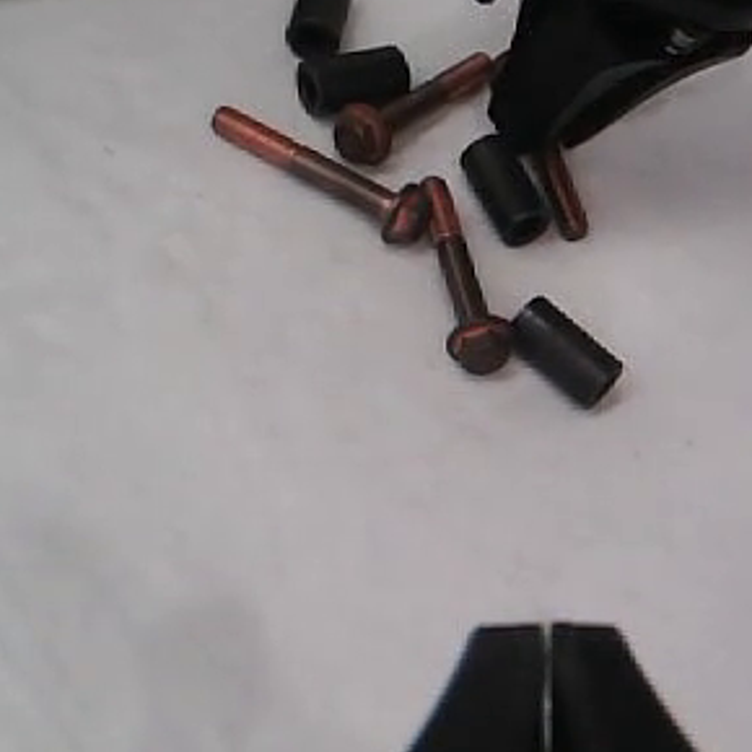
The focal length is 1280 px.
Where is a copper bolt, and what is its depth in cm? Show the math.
Position in the image: (395, 208)
Edge pixels: (218, 137), (426, 224)
Apparent size = sqrt((426 - 218)**2 + (224 - 137)**2) = 225 px
Actual size ~ 7.3 cm
Depth = focal length * actual size / apparent size = 1280 * 7.3 / 225 = 41.5 cm
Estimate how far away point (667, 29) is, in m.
0.374
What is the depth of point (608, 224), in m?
0.436
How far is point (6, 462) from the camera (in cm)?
32.8
